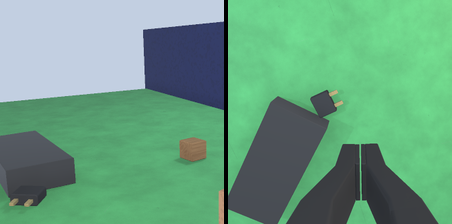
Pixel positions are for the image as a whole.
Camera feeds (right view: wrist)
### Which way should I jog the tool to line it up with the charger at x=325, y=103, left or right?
left

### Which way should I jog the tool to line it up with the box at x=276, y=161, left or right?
left

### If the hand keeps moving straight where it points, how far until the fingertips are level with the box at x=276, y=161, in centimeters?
26.5 centimeters

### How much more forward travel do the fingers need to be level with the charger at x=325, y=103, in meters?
0.288 meters

